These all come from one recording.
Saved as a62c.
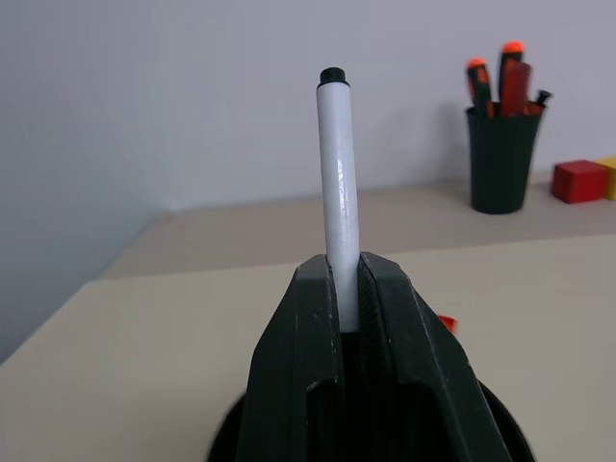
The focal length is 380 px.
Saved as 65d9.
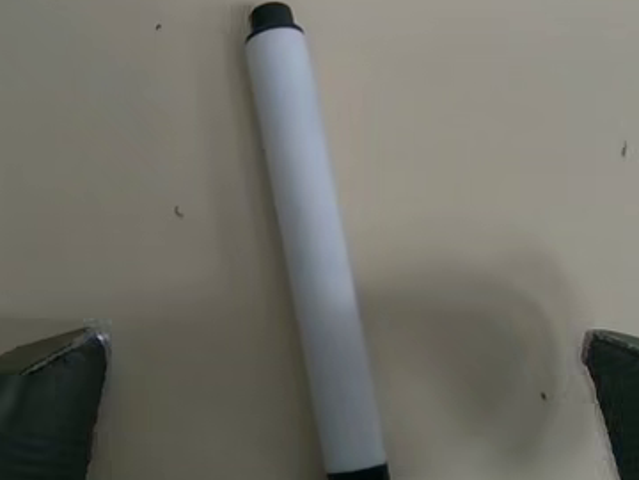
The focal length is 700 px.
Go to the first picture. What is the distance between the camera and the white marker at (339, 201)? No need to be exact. 9 cm
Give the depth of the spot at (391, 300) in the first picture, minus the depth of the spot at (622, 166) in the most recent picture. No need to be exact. -5 cm
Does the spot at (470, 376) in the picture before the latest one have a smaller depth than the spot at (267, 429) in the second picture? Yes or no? yes
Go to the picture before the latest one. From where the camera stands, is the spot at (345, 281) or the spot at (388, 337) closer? the spot at (388, 337)
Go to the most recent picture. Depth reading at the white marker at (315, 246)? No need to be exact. 10 cm
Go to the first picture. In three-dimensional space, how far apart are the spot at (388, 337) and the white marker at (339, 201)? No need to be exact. 4 cm
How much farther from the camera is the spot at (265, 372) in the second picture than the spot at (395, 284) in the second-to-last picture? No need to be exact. 3 cm
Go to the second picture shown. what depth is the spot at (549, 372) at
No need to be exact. 11 cm
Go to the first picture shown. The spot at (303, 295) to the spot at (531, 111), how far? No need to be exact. 46 cm
